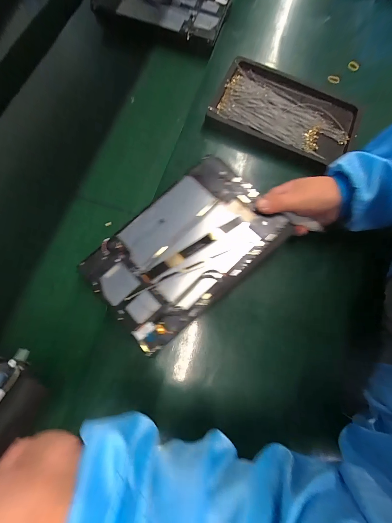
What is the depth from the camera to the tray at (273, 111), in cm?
38.4
